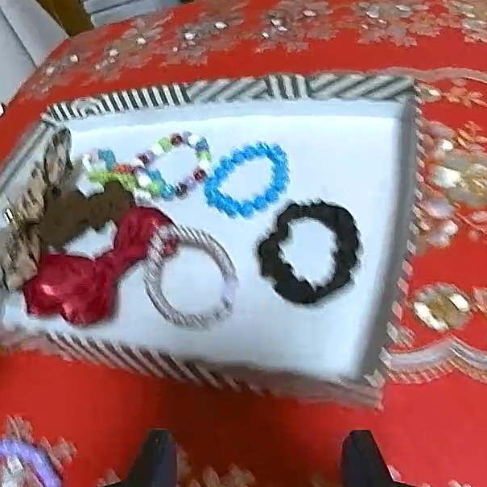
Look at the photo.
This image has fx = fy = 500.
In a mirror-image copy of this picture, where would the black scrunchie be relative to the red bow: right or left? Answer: left
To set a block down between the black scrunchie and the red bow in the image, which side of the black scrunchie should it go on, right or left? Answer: left
